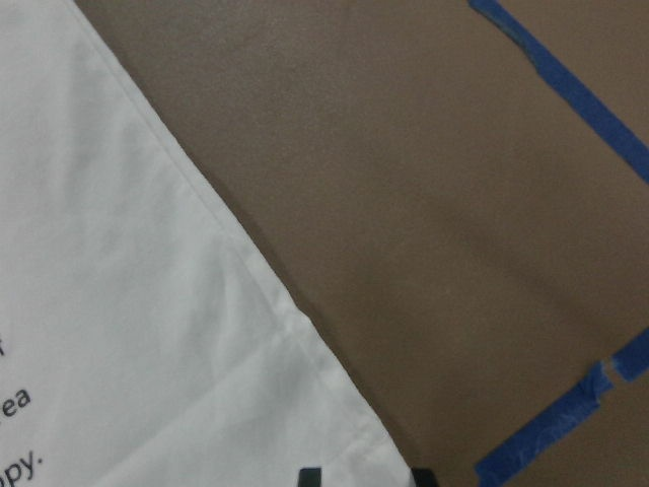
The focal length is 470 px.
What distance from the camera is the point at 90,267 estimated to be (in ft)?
0.619

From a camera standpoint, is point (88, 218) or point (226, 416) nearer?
point (226, 416)

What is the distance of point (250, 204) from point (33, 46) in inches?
5.14

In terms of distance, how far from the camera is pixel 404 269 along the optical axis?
17.4 centimetres

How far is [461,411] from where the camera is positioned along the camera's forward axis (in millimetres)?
162

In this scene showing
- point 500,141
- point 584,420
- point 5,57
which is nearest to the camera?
point 584,420

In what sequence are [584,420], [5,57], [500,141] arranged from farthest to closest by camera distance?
[5,57] > [500,141] > [584,420]

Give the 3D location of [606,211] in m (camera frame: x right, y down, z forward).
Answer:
(0.102, -0.011, 0.170)

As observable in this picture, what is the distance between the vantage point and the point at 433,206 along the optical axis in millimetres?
178

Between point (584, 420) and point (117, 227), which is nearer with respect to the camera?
point (584, 420)

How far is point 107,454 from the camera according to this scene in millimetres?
172

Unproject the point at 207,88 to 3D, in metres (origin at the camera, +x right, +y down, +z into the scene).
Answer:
(-0.051, -0.065, 0.200)

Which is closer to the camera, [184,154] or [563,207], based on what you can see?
[563,207]

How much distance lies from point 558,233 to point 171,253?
14.6 centimetres

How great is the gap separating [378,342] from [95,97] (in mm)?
159

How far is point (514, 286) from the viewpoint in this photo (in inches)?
6.63

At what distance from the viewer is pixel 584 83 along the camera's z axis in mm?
181

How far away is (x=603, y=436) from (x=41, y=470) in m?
0.201

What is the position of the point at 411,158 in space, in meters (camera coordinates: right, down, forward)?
(0.033, -0.032, 0.183)

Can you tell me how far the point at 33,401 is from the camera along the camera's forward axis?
18.0 cm

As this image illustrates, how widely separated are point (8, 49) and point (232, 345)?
175 millimetres

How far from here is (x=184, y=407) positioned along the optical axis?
6.76 inches

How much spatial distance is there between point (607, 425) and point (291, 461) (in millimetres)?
107
